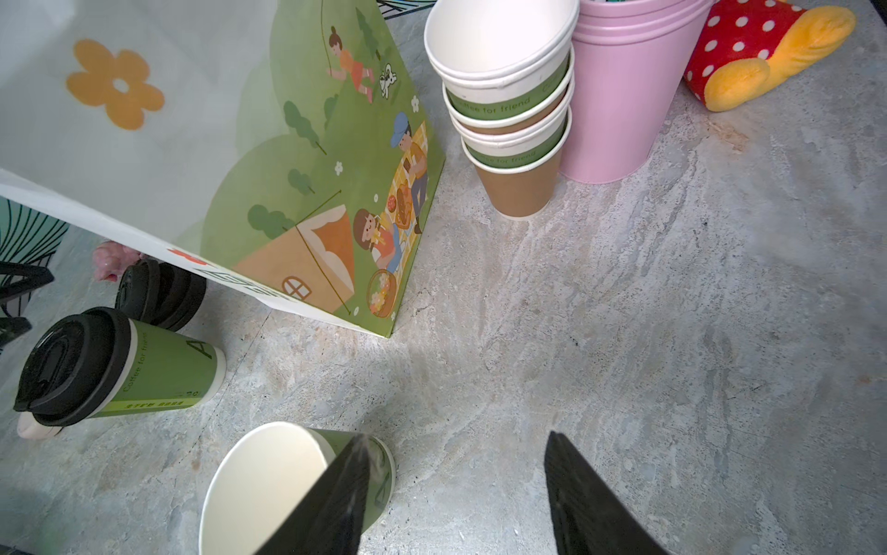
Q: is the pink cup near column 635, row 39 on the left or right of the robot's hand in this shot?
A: right
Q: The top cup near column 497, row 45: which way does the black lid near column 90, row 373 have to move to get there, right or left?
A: right
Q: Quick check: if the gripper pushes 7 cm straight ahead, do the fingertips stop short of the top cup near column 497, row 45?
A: yes
